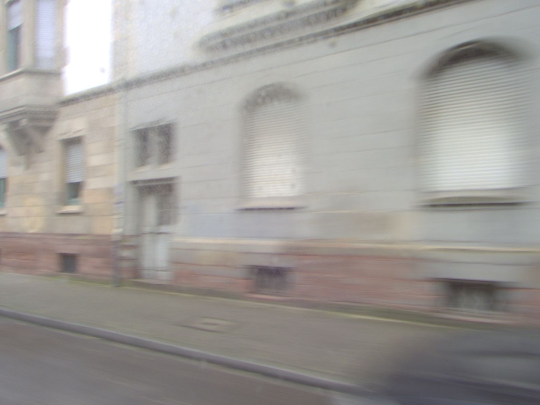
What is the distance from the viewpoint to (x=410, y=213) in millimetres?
6138

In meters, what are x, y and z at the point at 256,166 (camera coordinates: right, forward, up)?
(-0.28, 7.89, 0.68)

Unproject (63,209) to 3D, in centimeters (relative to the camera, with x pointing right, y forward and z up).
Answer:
(-571, 1085, -18)

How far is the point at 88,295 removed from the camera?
328 inches

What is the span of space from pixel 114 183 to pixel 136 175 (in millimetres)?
777

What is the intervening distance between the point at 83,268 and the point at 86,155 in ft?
9.19

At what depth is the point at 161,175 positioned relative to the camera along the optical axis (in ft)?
29.2

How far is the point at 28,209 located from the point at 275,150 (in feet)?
27.2

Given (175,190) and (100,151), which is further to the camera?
(100,151)

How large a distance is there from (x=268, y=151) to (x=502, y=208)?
404cm

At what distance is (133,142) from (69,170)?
2834mm

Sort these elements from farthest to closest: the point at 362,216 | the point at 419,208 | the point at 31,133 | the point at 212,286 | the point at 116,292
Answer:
the point at 31,133, the point at 116,292, the point at 212,286, the point at 362,216, the point at 419,208

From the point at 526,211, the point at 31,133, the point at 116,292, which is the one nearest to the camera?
the point at 526,211

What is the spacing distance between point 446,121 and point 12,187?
12.2 metres

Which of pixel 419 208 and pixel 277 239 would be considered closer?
pixel 419 208

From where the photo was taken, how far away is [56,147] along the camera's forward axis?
11.0 meters

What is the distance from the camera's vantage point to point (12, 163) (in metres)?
12.2

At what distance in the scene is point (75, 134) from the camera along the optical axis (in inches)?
419

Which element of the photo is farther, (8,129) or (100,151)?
(8,129)

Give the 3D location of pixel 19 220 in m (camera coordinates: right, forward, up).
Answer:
(-7.58, 11.86, -0.52)

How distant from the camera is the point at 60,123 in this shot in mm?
11003

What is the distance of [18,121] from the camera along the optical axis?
1126 centimetres

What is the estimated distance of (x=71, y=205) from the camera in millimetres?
10929
